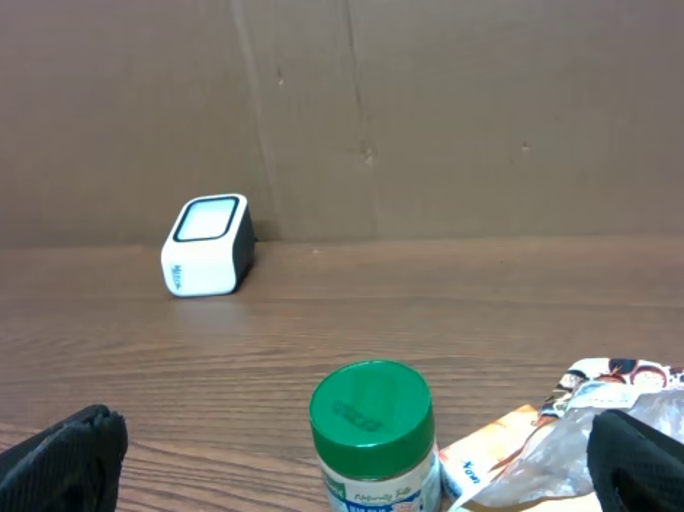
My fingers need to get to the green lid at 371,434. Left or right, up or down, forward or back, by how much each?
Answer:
right by 0 centimetres, then down by 10 centimetres, then forward by 10 centimetres
